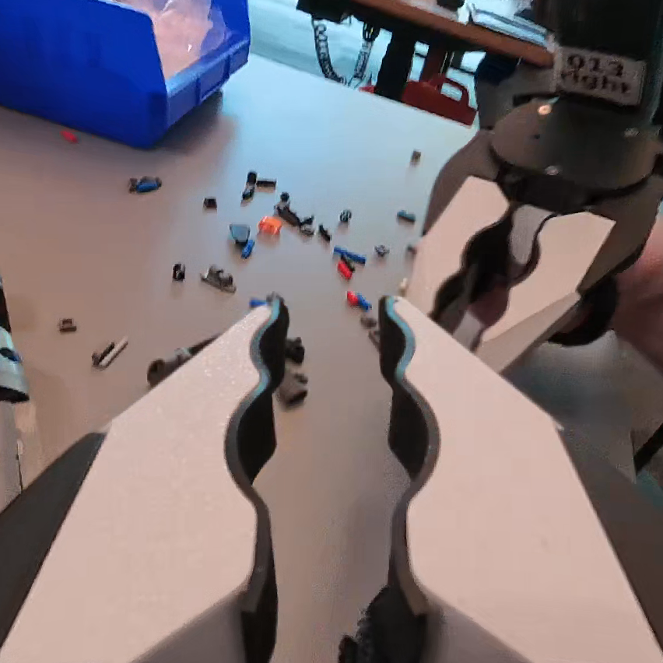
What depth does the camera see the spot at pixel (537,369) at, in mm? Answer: 397 mm
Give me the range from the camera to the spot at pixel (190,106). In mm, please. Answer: 522 mm
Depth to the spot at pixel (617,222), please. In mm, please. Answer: 261 mm
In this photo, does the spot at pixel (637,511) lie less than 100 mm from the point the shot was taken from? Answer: Yep
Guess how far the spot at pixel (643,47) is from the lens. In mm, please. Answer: 252 mm
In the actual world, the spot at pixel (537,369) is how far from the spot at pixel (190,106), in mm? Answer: 343 mm
